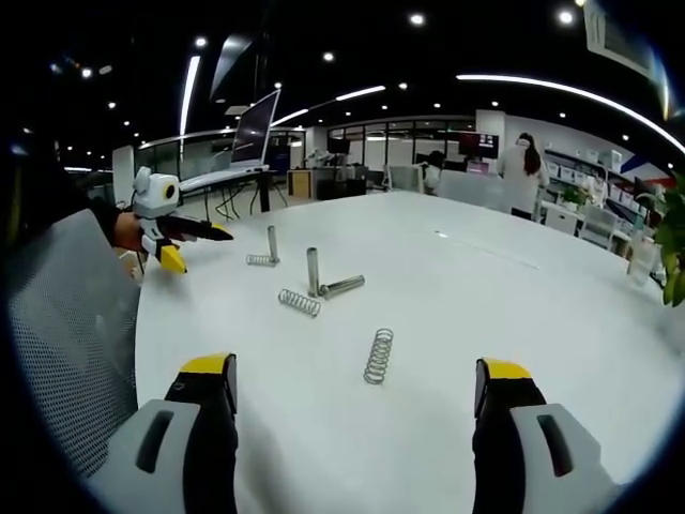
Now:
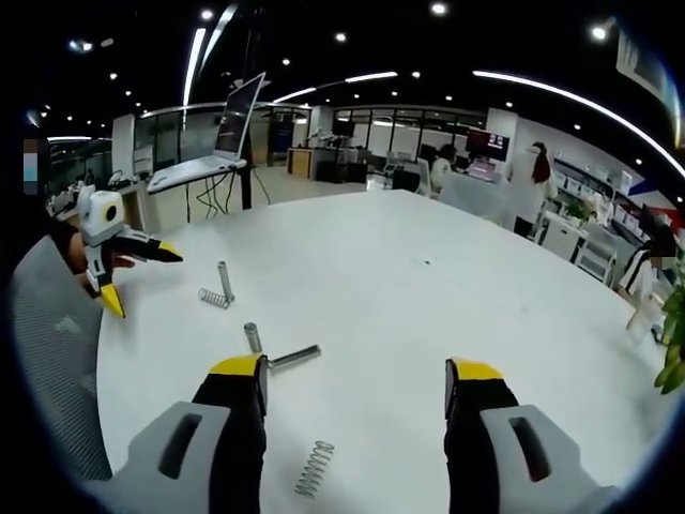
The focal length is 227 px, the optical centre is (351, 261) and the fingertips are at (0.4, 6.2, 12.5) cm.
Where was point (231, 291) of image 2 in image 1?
[277, 254]
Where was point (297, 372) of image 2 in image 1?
[348, 295]
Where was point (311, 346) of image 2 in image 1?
[358, 276]
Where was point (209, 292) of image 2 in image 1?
[256, 256]
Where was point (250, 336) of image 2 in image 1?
[312, 257]
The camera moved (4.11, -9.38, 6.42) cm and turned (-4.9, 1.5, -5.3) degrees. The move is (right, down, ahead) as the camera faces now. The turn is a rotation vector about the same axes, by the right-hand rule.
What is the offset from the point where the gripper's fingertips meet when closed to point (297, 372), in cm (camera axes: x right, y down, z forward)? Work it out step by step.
Same point in image 1: (348, 295)
Lens distortion: too large to triangulate
Depth ~ 20.5 cm
Right of the camera ~ -5.5 cm
Down from the camera ~ 11.2 cm
Offset = (right, down, depth) - fingertips = (-5.5, 11.2, 20.5) - (0.4, 6.2, 12.5) = (-5.9, 5.0, 8.0) cm
Is that point where the fingertips would close? no
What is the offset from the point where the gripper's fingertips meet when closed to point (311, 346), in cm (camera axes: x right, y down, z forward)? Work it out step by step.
Same point in image 1: (358, 276)
Lens distortion: small
With the camera's turn undone = (358, 276) rotated by (4.9, -1.5, 5.3) degrees = (352, 257)
Shift in y = 257 - 346 = -89 px
Pixels from centre = 257 - 261 = -4 px
Depth = (focal length * move down - pixels from centre * move ahead) / shift = (227 * (-9.38) - (-4) * 6.42) / (-89) = (-2129.26 - (-25.68)) / (-89) = -2103.58 / (-89) = 23.6 cm
Right of the camera ~ -4.4 cm
Down from the camera ~ 9.4 cm
Offset = (right, down, depth) - fingertips = (-4.4, 9.4, 23.6) - (0.4, 6.2, 12.5) = (-4.8, 3.2, 11.1) cm
Is that point where the fingertips would close? no
